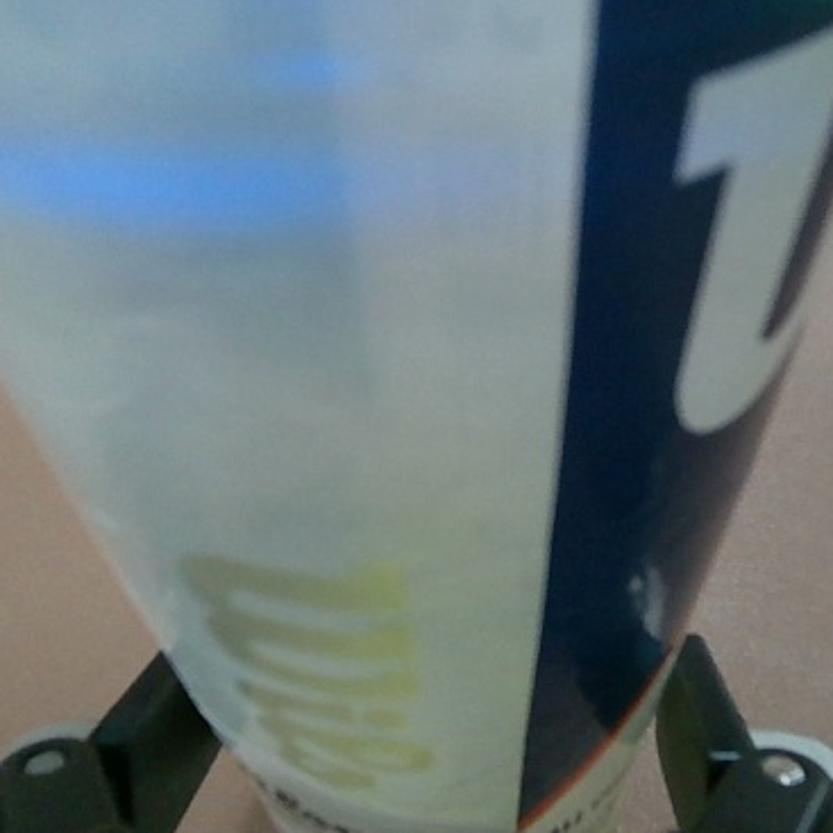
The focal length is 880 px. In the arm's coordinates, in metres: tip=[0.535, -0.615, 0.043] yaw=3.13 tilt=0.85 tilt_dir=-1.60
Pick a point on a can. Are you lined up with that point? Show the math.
Can: pixel (425, 264)
Where the gripper would land if lowered straight down: (450, 777)
Gap right in the image ≈ 0.005 m (as if seen from straight overhead; perspective puts the point's pixel left of the landing spot)
Gap up in the image ≈ -0.021 m (as if seen from straight overhead; perspective puts the point's pixel above the landing spot)
Image right, in the arm's axes = (cos(yaw), sin(yaw)) = (cos(3.13), sin(3.13)) = (-1.000, 0.012)
Image up, in the arm's axes = (-sin(yaw), cos(yaw)) = (-0.012, -1.000)
Move = gap right × image right + gap up × image up = 0.005 × (-1.000, 0.012) + (-0.021) × (-0.012, -1.000) = (-0.005, 0.021) m
Target = tip + move = (0.535, -0.615) + (-0.005, 0.021) = (0.530, -0.594) m
Distance to move = √((-0.005)² + 0.021²) = 0.022 m
Lined up (within 0.02 m)? 0.022 ≥ 0.02, so no
